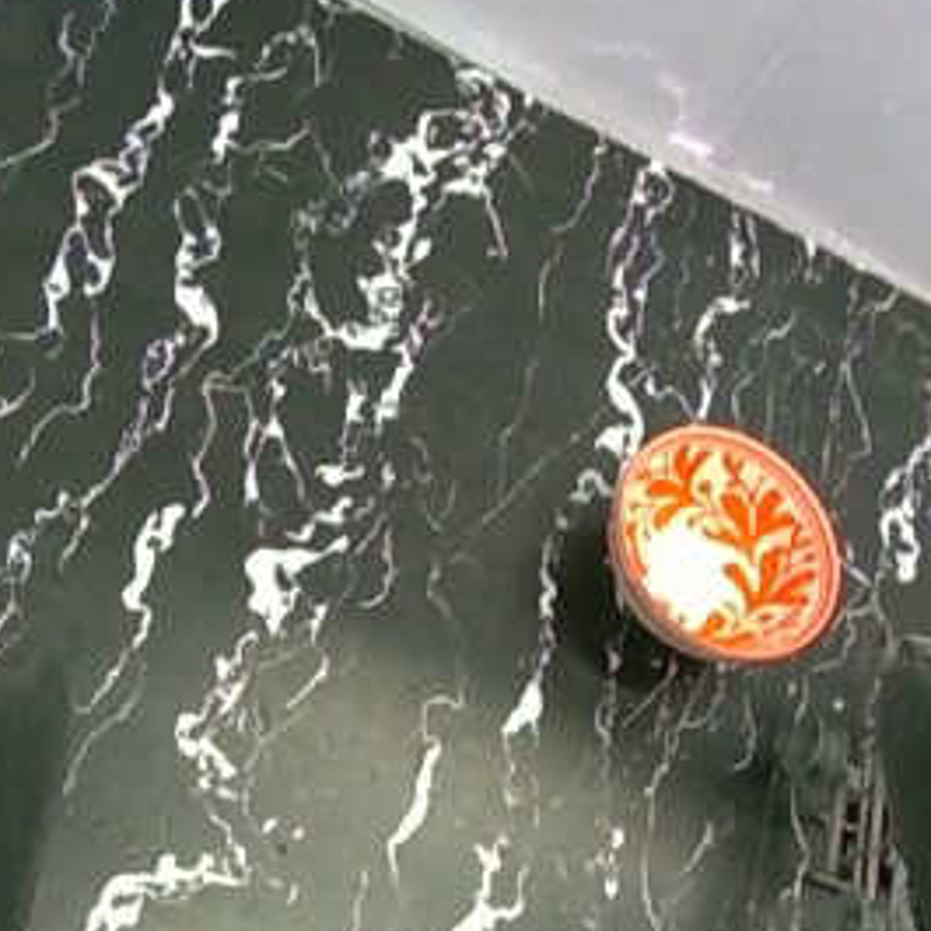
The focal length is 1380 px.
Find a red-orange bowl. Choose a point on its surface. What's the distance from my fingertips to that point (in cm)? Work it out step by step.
Where the fingertips would meet: pixel (469, 663), depth: about 14.9 cm
Red-orange bowl: pixel (726, 540), depth: about 66.6 cm
Ahead = object depth - fingertip depth = 66.6 - 14.9 = 51.7 cm
Right of the fingertips: about 11.8 cm
Down from the fingertips: about 0.6 cm
Distance = sqrt(ahead^2 + right^2 + down^2) = sqrt(51.7^2 + 11.8^2 + 0.6^2) = 53.0 cm
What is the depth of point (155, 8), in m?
0.709
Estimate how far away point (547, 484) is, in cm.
66.8
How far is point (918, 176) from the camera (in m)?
0.784
